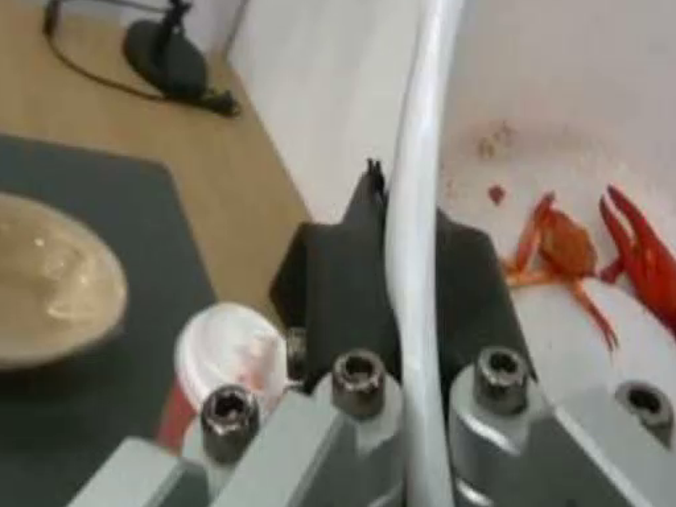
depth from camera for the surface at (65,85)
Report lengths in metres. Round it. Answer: It's roughly 0.89m from the lens.
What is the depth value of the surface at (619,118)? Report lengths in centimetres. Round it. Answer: About 20cm from the camera.
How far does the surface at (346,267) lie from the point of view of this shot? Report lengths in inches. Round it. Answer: 4in from the camera.
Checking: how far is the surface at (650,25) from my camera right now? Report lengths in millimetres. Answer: Roughly 187mm.
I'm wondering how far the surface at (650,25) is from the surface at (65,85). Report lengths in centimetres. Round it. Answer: That's roughly 86cm.
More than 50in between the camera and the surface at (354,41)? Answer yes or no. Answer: No.
